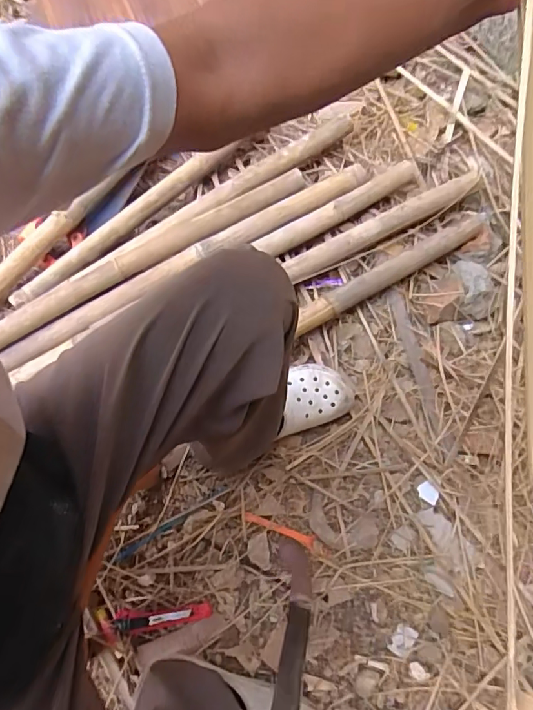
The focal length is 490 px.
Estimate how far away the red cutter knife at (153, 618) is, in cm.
74.8
